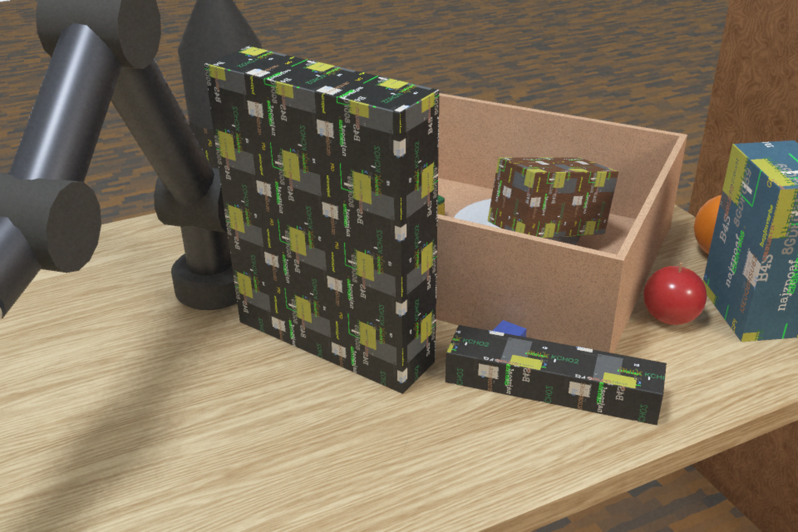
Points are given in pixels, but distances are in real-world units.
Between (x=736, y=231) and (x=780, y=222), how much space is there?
0.069 metres

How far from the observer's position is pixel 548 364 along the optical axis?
0.763 metres

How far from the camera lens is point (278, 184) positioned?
29.55 inches

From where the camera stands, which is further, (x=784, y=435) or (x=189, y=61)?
(x=784, y=435)

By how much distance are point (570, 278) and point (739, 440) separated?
0.681ft

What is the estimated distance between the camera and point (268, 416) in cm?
76.4

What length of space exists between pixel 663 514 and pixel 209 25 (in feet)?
4.105

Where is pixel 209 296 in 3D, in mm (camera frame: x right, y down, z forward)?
(-198, 32, 888)

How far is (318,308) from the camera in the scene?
0.798 meters

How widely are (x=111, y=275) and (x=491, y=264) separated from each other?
1.433ft

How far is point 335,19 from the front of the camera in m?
4.352

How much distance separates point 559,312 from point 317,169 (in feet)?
0.890

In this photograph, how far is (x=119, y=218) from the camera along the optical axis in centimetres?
262.1

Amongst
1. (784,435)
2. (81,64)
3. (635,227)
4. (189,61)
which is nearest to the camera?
(81,64)

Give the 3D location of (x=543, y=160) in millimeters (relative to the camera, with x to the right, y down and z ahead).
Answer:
(162, -119, 960)

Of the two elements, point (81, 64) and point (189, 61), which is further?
point (189, 61)

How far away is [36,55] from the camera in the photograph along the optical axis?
154.70 inches

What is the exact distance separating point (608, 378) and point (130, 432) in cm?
42.0

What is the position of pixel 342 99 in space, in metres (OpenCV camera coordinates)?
(-0.044, -0.130, 0.663)

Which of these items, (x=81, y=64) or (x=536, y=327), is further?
(x=536, y=327)

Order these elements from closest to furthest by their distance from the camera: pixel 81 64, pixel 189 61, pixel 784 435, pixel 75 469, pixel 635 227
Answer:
pixel 81 64
pixel 75 469
pixel 635 227
pixel 189 61
pixel 784 435

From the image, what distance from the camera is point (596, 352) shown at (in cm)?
77.8

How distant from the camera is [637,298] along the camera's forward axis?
2.975 feet
